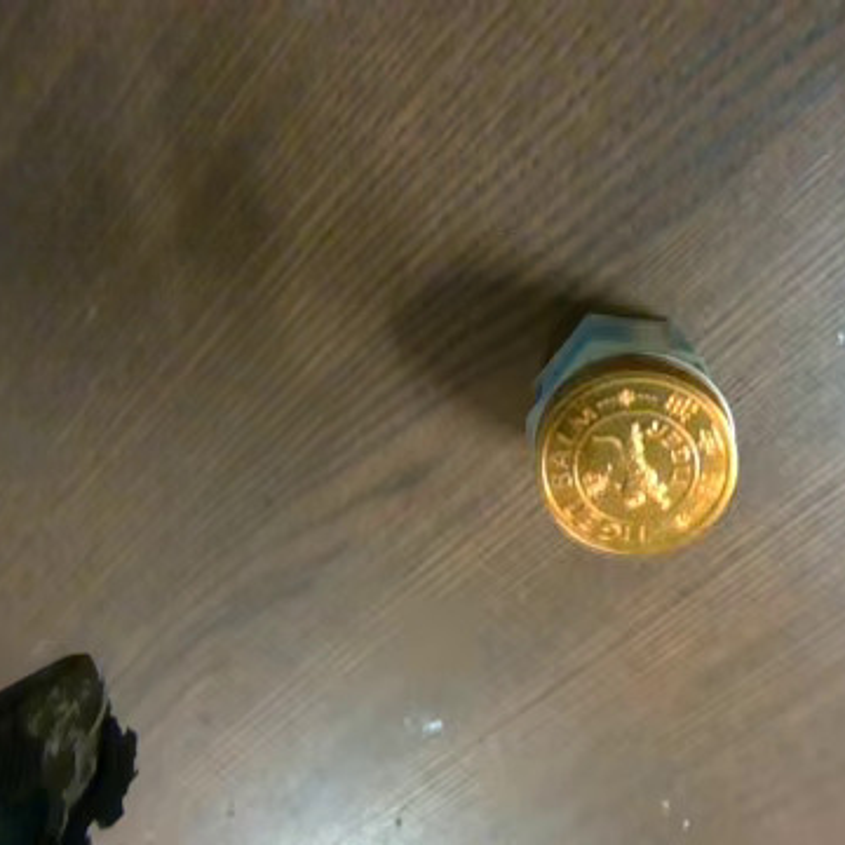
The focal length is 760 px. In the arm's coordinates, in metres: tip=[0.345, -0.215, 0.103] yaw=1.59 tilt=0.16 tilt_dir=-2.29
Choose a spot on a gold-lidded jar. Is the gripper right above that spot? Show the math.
Gold-lidded jar: pixel (627, 423)
Where the gripper would land: (524, 419)
Gap right in the image ≈ 0.022 m
Gap up in the image ≈ 0.017 m
Image right, in the arm's axes = (cos(yaw), sin(yaw)) = (cos(1.59), sin(1.59)) = (-0.019, 1.000)
Image up, in the arm's axes = (-sin(yaw), cos(yaw)) = (-1.000, -0.019)
Move = gap right × image right + gap up × image up = 0.022 × (-0.019, 1.000) + 0.017 × (-1.000, -0.019) = (-0.017, 0.022) m
Goal = tip + move = (0.345, -0.215) + (-0.017, 0.022) = (0.328, -0.193) m
Length of the move = √((-0.017)² + 0.022²) = 0.028 m
Lined up (within 0.02 m)? 0.028 ≥ 0.02, so no
